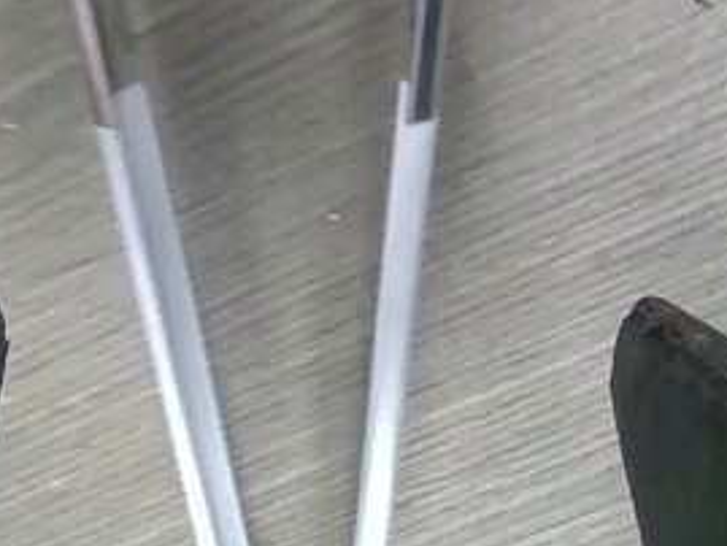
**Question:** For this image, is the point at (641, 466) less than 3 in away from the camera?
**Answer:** No

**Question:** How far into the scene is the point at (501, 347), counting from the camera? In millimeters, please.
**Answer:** Estimated at 206 mm.

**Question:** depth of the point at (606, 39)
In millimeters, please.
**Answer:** 184 mm or so.

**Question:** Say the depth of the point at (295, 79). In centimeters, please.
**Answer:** Close to 19 cm.

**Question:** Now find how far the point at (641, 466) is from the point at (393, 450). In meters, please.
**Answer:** About 0.08 m, straight-line.

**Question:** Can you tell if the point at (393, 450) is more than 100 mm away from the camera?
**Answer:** Yes

